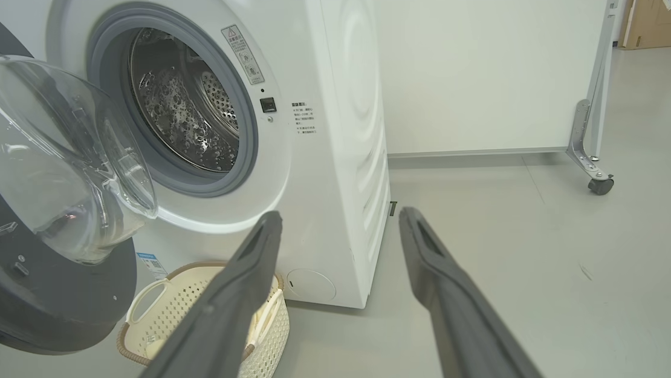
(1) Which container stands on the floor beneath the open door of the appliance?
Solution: A cream-coloured perforated basket
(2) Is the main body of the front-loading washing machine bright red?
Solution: No, the main body of the washing machine is white.
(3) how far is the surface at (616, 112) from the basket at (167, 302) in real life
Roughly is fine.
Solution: 72 in
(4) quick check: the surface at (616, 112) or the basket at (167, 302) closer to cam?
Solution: the basket at (167, 302)
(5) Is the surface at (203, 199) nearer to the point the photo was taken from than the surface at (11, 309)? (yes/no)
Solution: no
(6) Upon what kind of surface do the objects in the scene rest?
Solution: A smooth, pale grey floor
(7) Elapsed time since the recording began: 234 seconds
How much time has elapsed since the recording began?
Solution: A total of 234 seconds has elapsed since the recording began.
